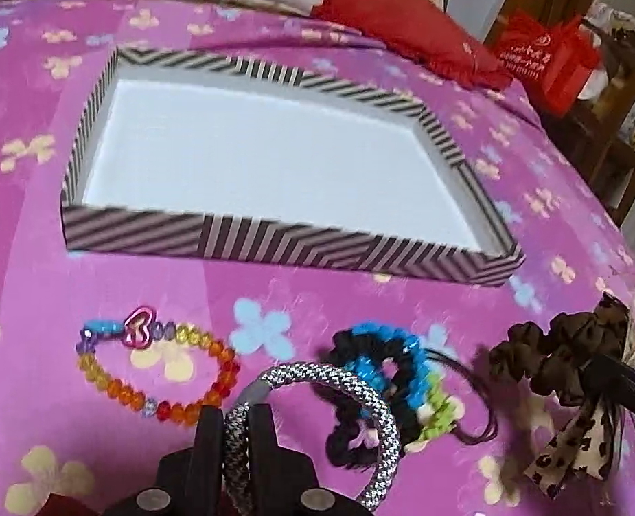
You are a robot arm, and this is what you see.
What's the distance from my viewpoint to the red cushion at 409,19? Answer in a sentence.
It's 29.1 inches away.
What's the as-the-crow-flies distance from the red cushion at 409,19 to the striped box at 277,242? Tell me briefly.
28.3 inches or so.
Am I right that the spot at 116,390 is closer to the camera than the striped box at 277,242, or not?
yes
i need the depth for the spot at 482,29
Tell me briefly.
48.1 inches.
